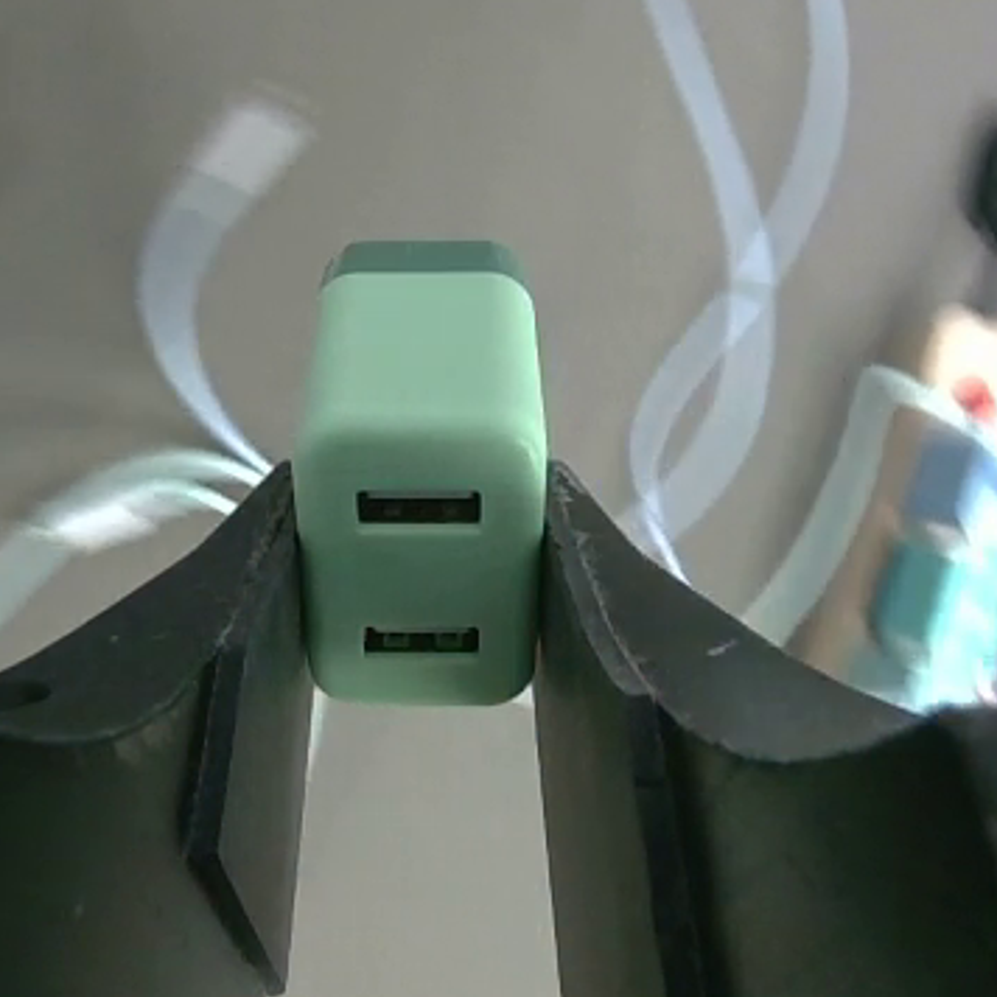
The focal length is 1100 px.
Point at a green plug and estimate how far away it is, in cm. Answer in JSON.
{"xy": [421, 443], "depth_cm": 11.0}
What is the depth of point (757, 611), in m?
0.419
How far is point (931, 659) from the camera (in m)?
0.398
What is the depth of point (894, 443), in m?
0.457
